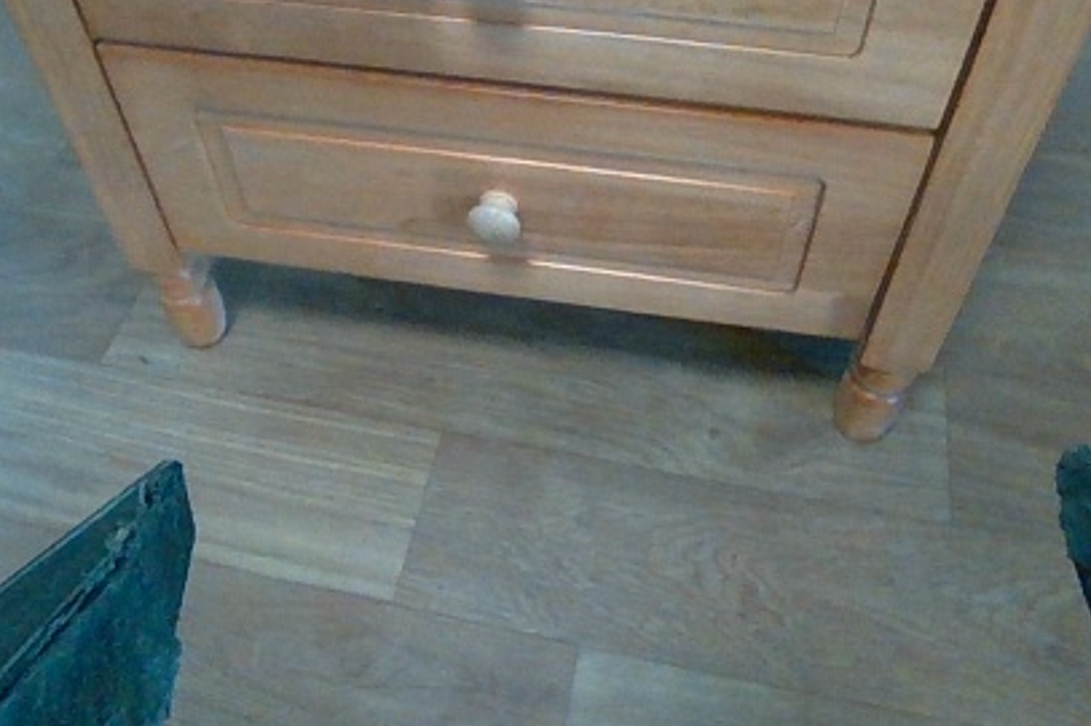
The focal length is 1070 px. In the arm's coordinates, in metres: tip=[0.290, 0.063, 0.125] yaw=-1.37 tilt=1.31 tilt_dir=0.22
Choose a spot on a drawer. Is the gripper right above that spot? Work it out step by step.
Drawer: pixel (741, 218)
Where the gripper would land: below the image
Gap right in the image ≈ 0.085 m
Gap up in the image ≈ 0.329 m
Image right, in the arm's axes = (cos(yaw), sin(yaw)) = (cos(-1.37), sin(-1.37)) = (0.199, -0.980)
Image up, in the arm's axes = (-sin(yaw), cos(yaw)) = (0.980, 0.199)
Move = gap right × image right + gap up × image up = 0.085 × (0.199, -0.980) + 0.329 × (0.980, 0.199) = (0.339, -0.018) m
Target = tip + move = (0.290, 0.063) + (0.339, -0.018) = (0.629, 0.045) m
Distance to move = √(0.339² + (-0.018)²) = 0.339 m
Lined up (within 0.02 m)? 0.339 ≥ 0.02, so no
